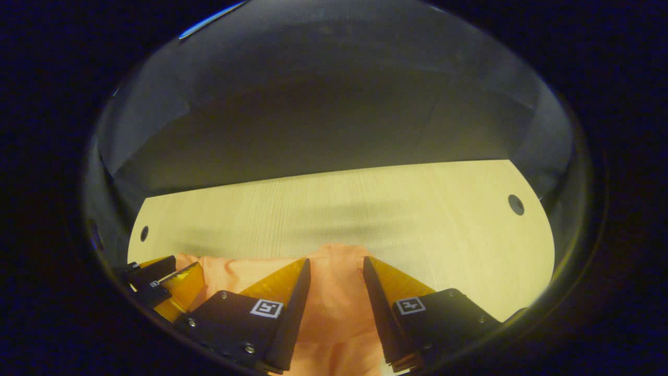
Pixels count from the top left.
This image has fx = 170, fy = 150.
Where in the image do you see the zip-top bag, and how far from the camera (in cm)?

No zip-top bag in view, so I can't say.

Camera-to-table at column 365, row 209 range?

26.5 centimeters.

